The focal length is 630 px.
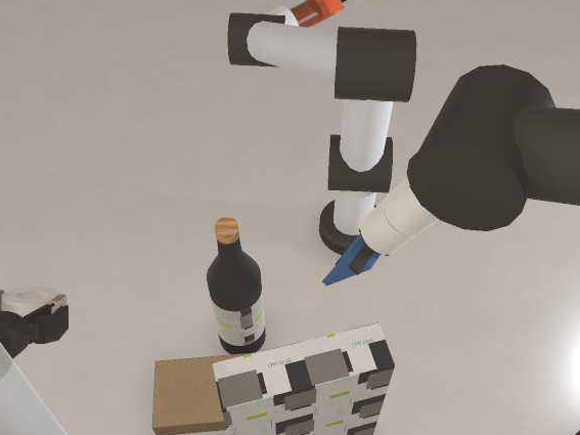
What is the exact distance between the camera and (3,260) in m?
1.12

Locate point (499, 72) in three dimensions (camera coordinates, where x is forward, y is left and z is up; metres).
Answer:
(0.590, -0.198, 0.137)

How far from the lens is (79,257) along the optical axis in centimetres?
112.6

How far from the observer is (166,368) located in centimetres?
95.2

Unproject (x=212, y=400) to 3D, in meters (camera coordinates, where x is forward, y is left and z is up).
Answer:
(0.921, 0.115, -0.271)

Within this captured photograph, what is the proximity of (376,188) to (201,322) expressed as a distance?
1.199 ft

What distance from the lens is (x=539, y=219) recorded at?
1171 millimetres

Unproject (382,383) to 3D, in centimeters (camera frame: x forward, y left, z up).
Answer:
(71.3, -10.7, -19.2)

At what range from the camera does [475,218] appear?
592mm

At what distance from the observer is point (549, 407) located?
0.95 m

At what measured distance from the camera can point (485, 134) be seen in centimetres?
54.0

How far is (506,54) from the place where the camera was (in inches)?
57.74

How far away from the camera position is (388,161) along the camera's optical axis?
96.5 centimetres
